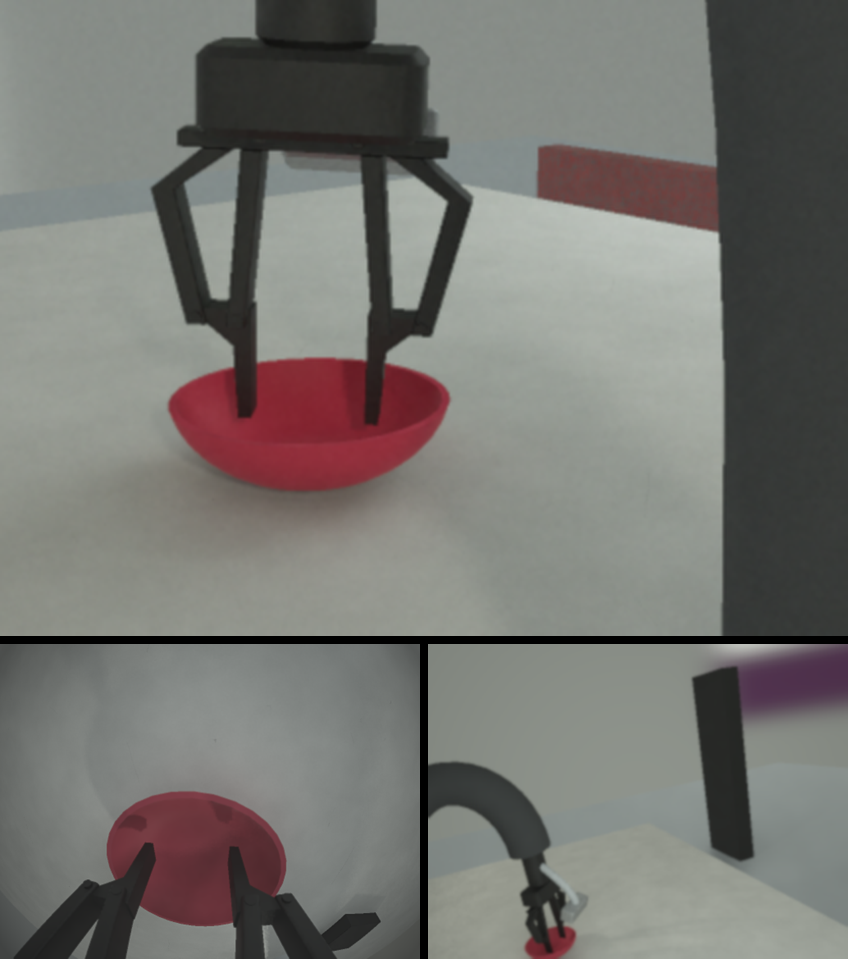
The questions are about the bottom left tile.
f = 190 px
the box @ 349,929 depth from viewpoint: 0.14 m
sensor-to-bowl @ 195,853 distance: 0.12 m
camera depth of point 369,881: 0.13 m
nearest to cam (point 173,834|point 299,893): point 173,834
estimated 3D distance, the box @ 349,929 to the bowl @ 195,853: 0.21 m
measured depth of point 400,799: 0.10 m
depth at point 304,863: 0.12 m
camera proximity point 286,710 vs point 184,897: point 286,710
